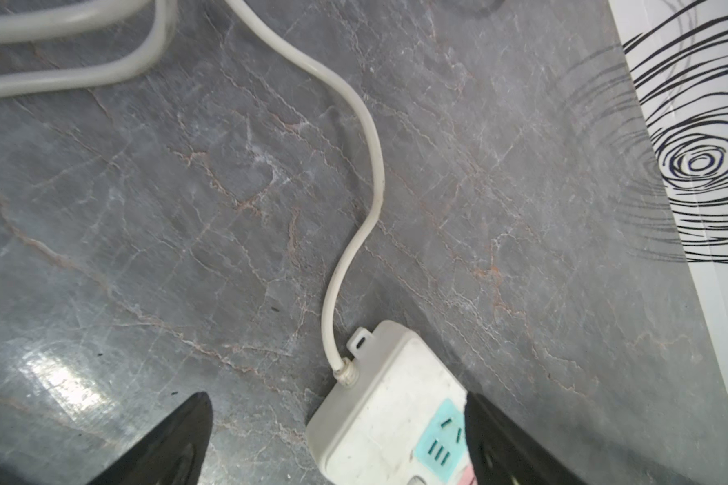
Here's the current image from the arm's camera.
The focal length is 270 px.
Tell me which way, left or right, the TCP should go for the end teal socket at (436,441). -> Right.
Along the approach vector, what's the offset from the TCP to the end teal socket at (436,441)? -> 3 centimetres.
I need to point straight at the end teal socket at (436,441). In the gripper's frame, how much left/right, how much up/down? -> 6 centimetres right / 7 centimetres down.
